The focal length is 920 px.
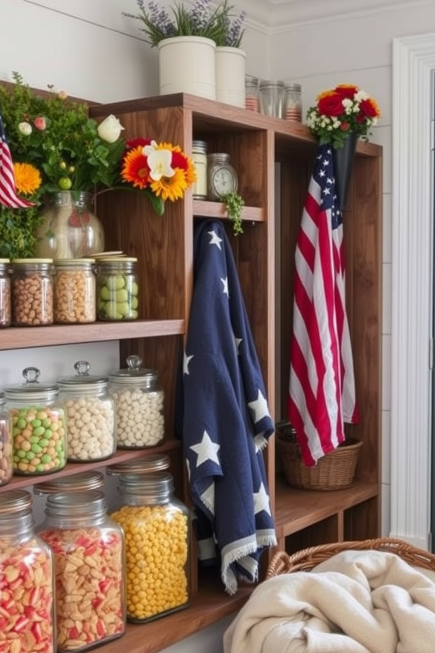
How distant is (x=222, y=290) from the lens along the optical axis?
2.65 m

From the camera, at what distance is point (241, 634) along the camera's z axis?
242 cm

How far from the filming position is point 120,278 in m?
2.52

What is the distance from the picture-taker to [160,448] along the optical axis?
262 centimetres

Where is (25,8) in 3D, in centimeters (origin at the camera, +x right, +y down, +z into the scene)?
(-55, -91, 265)

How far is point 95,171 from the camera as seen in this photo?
2549mm

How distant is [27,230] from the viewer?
239 cm

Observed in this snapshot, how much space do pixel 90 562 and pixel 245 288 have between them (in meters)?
1.06

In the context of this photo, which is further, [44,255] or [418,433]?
[418,433]

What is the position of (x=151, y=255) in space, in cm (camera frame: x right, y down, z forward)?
(-19, -20, 267)

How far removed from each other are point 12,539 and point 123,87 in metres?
1.52

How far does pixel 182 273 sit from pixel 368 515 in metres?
1.50

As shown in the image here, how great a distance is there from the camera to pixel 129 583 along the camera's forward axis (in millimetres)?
2522

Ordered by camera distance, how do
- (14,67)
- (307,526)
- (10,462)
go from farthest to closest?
(307,526) > (14,67) > (10,462)

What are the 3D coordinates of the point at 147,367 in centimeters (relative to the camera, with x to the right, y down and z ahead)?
(-21, 13, 283)

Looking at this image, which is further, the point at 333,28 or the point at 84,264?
the point at 333,28

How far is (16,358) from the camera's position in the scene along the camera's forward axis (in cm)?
258

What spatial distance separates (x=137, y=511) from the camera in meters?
2.54

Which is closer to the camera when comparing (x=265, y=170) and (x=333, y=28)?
(x=265, y=170)

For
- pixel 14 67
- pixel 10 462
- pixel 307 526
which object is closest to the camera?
pixel 10 462

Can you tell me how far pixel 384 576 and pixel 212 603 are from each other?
51 centimetres

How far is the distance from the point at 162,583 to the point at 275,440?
109 centimetres

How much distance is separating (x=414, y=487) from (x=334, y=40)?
1757 millimetres
